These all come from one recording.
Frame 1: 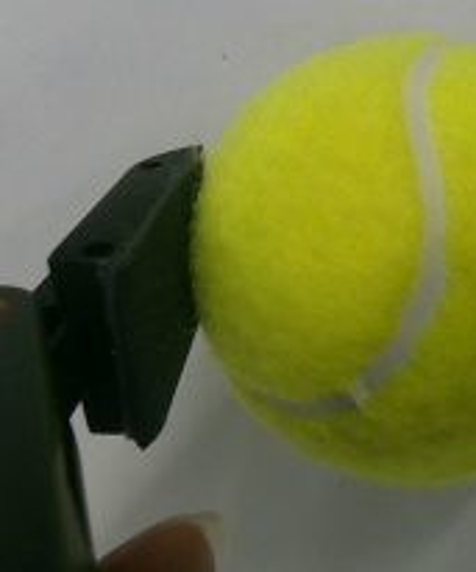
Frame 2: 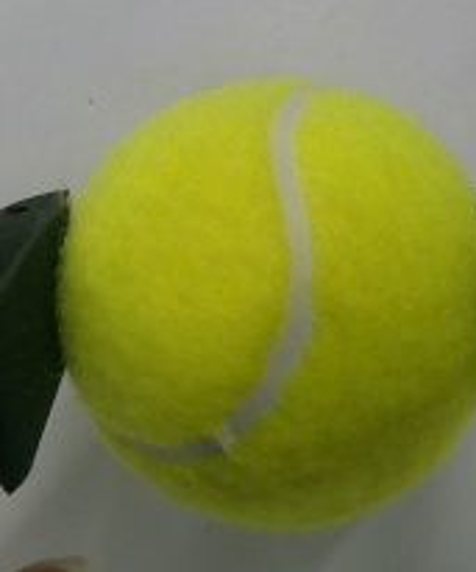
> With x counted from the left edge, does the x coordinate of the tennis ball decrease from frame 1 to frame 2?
yes
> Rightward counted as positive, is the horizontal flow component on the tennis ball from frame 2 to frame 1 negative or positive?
positive
